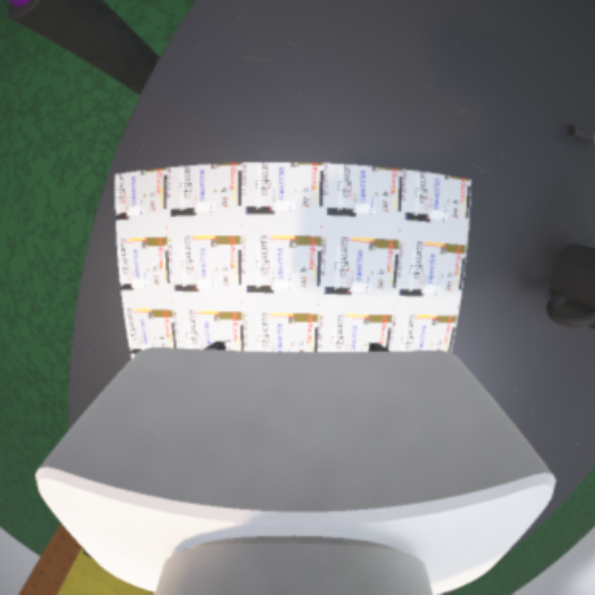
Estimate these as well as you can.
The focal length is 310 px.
nearest fingertip candidate the sheet of paper seen at column 292, row 256 vs the plug seen at column 583, row 134: The sheet of paper.
gripper tip distance to pixel column 513, row 118: 27.4 cm.
remaining TCP advance to pixel column 152, row 237: 10.0 cm.
pixel column 99, row 245 left-right relation to gripper: Left.
pixel column 99, row 245 along-axis offset from the jaw tips: 10.0 cm.
pixel column 152, row 237 alignment move from the gripper axis: 11.9 cm to the left, 4.6 cm up.
